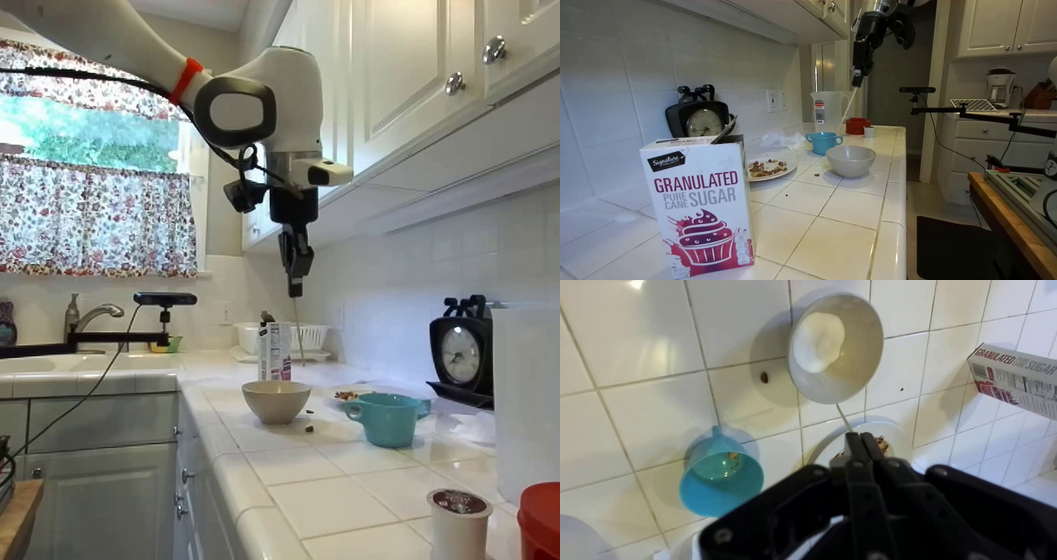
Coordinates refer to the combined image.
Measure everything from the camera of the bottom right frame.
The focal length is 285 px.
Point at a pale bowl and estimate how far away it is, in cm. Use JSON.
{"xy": [858, 361], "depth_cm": 37.0}
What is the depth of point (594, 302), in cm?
26.7
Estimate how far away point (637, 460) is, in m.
0.347
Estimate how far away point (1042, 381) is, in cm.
40.3
